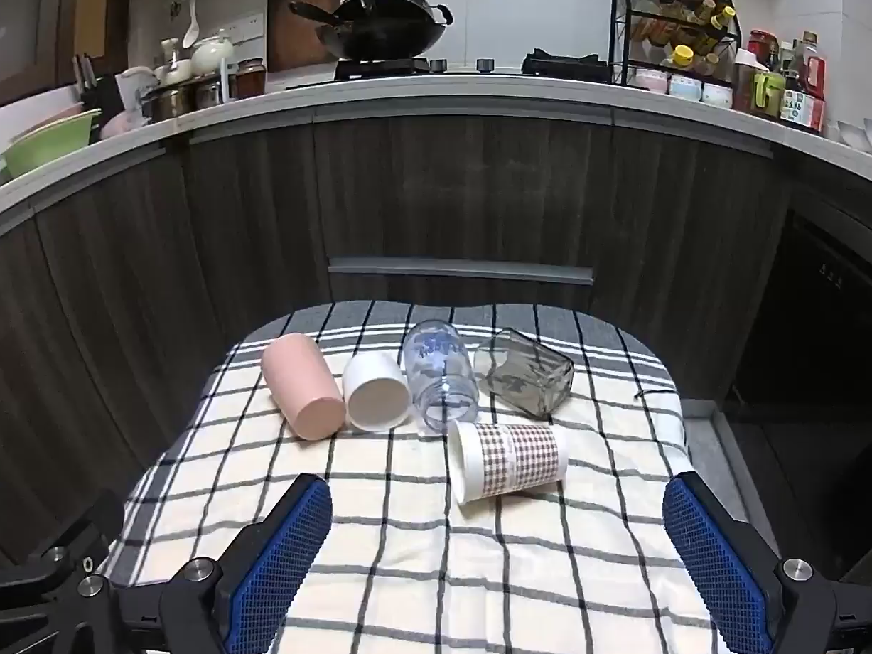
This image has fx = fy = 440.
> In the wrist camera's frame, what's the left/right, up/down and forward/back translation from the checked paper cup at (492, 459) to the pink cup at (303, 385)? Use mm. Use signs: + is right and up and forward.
(-187, 53, 60)
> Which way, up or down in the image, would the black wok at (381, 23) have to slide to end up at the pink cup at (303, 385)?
down
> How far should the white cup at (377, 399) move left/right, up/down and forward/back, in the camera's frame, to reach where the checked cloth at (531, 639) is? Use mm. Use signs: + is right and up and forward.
(143, -160, -154)
